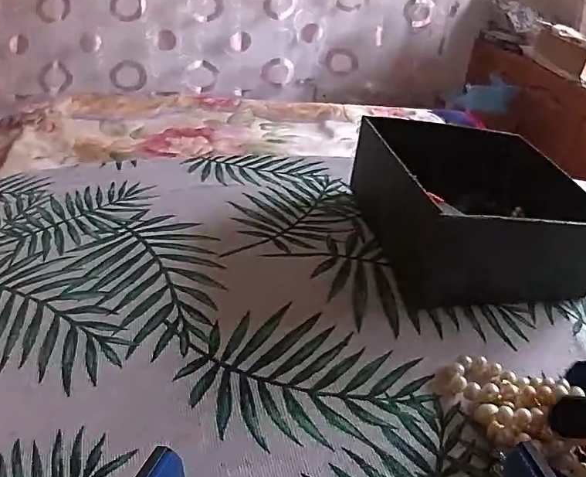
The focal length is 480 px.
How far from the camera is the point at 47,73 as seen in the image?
5.873ft

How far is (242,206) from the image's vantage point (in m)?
0.304

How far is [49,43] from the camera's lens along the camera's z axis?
5.665 ft

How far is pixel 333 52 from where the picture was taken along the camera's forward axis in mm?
2035

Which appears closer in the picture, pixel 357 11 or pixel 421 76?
pixel 357 11

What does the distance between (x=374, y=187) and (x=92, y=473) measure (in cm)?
21.6

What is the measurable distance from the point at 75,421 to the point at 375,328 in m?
0.141

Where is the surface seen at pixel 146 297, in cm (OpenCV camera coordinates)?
(-7.3, 2.7, 22.6)

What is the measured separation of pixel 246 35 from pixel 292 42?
0.203m

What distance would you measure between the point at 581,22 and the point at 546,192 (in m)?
2.032

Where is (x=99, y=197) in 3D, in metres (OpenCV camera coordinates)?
(-0.131, -0.032, 0.305)

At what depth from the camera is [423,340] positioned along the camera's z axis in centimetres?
21.6

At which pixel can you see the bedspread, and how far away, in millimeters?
(268,293), 236 millimeters

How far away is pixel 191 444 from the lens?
0.160 m

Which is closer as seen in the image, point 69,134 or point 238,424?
point 238,424

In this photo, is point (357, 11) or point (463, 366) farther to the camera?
point (357, 11)

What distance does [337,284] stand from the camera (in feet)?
0.808

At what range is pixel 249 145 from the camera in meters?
1.136
